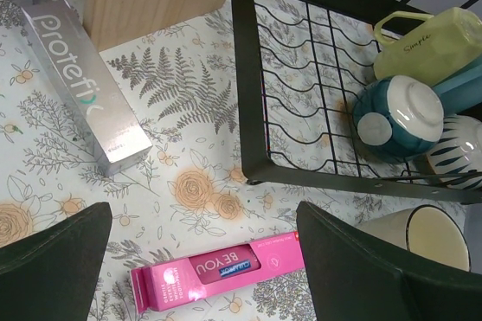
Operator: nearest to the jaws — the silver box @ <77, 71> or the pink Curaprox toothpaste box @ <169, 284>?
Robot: the pink Curaprox toothpaste box
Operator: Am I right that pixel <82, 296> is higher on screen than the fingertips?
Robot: no
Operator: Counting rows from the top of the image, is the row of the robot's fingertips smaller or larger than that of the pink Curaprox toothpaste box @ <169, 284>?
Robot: smaller
